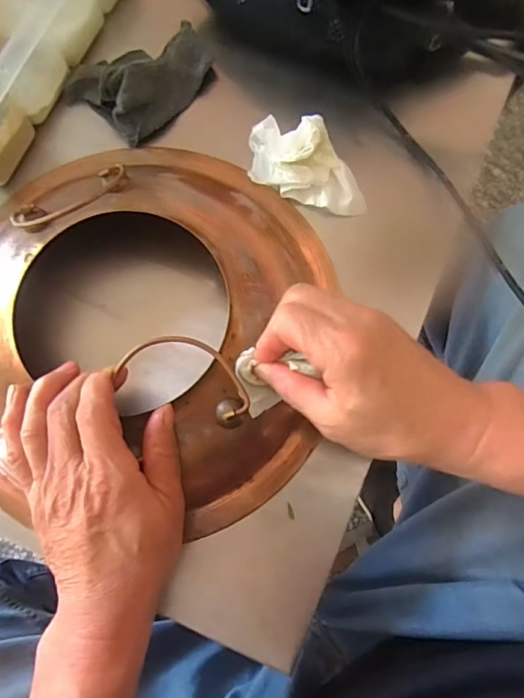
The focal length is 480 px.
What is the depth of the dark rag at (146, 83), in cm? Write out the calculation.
Opposite edges: (65, 102), (204, 42)
Physical span ≈ 12.1 cm
Span in pixels = √((204 − 65)² + (102 − 42)²) = 151 px
Distance from the camera = focal length × physical span ÷ span in pixels = 480 × 12.1 ÷ 151 = 38.5 cm
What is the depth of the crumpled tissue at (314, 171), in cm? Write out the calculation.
Opposite edges: (248, 175), (353, 176)
Physical span ≈ 7.9 cm
Span in pixels = √((353 − 248)² + (176 − 175)²) = 105 px
Distance from the camera = focal length × physical span ÷ span in pixels = 480 × 7.9 ÷ 105 = 36.1 cm
